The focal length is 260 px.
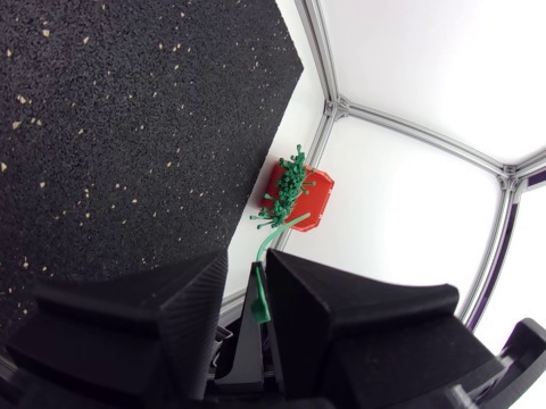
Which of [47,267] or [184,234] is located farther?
[184,234]

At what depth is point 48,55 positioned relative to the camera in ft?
0.34

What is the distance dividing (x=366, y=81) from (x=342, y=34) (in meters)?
0.20

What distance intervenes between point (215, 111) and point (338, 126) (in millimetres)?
656

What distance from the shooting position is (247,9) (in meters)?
0.28

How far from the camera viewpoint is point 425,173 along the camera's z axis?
766mm

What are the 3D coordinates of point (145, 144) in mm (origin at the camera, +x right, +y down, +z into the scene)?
(-128, -59, 232)

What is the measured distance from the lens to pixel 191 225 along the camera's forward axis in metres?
0.37

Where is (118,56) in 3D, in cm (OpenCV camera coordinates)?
(-12.6, -12.3, 16.0)

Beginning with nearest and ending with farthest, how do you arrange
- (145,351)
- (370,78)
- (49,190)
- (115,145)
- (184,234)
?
1. (145,351)
2. (49,190)
3. (115,145)
4. (184,234)
5. (370,78)

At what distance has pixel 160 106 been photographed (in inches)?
9.04

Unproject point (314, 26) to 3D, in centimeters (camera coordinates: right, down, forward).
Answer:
(10.1, -38.3, 46.1)

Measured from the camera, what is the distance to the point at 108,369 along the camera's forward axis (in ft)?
0.10

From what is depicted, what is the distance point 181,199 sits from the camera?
12.72 inches

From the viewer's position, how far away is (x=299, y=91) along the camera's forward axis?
1.911 feet

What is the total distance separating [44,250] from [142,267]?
148mm

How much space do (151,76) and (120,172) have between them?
0.10 meters

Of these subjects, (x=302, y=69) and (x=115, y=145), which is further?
(x=302, y=69)

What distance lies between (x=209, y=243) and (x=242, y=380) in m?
0.33

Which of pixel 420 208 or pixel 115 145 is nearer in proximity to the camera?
pixel 115 145

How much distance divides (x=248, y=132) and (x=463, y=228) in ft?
2.58

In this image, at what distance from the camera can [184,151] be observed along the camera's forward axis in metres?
0.29

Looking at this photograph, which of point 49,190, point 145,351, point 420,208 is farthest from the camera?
point 420,208
